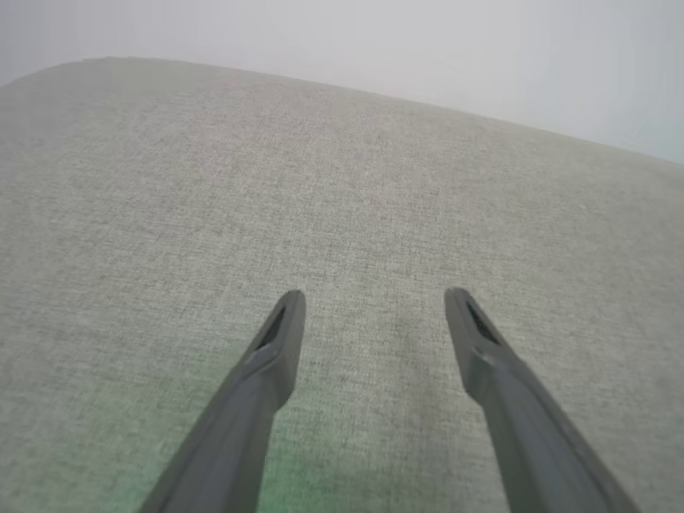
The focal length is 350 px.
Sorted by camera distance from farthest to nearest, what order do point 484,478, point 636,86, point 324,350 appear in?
point 636,86 → point 324,350 → point 484,478

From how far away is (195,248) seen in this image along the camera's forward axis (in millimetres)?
157

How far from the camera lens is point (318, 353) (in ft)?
0.41

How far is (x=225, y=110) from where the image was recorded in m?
0.26

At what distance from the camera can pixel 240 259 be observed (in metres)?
0.15

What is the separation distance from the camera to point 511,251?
0.551 feet

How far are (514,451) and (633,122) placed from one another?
0.60 m

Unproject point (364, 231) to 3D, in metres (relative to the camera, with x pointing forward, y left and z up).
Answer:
(0.171, -0.011, 0.012)

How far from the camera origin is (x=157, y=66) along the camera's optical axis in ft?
1.09

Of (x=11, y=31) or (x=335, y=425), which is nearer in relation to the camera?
(x=335, y=425)

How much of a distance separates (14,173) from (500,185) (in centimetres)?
27.2

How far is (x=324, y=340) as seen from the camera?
5.08 inches

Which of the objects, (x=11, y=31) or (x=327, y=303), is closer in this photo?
(x=327, y=303)

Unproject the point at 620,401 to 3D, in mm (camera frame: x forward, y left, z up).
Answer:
(117, -106, -55)

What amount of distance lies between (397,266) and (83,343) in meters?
0.12

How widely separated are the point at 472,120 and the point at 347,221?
0.20 meters

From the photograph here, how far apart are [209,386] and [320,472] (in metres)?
0.05

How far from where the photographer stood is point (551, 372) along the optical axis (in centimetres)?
12.4

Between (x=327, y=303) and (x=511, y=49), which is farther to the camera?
(x=511, y=49)

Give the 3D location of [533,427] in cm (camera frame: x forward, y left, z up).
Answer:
(5.9, -3.5, -3.2)

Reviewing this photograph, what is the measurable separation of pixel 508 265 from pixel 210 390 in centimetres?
13.8

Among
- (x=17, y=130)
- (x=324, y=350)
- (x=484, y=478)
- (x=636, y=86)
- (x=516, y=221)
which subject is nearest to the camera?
(x=484, y=478)

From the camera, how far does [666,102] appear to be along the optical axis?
432 mm
